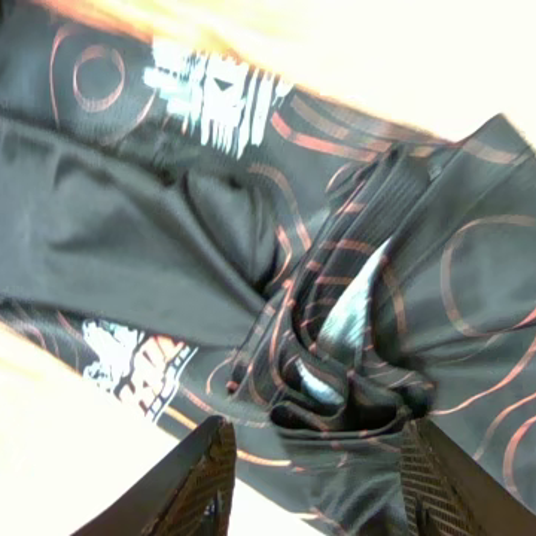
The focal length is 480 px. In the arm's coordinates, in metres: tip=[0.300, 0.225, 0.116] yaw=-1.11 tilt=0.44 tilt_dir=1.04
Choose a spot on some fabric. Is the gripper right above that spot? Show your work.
Fabric: pixel (168, 207)
Where the gripper would land: (383, 331)
Error right in the picture ≈ -0.084 m
Error up in the picture ≈ 0.052 m
Picture right, in the arm's axes = (cos(yaw), sin(yaw)) = (cos(-1.11), sin(-1.11)) = (0.445, -0.896)
Picture up, in the arm's axes = (-sin(yaw), cos(yaw)) = (0.896, 0.445)
Move = error right × picture right + error up × picture up = -0.084 × (0.445, -0.896) + 0.052 × (0.896, 0.445) = (0.009, 0.098) m
Goal = tip + move = (0.300, 0.225) + (0.009, 0.098) = (0.309, 0.323) m
Distance to move = √(0.009² + 0.098²) = 0.098 m
Lined up (within 0.02 m)? 0.098 ≥ 0.02, so no
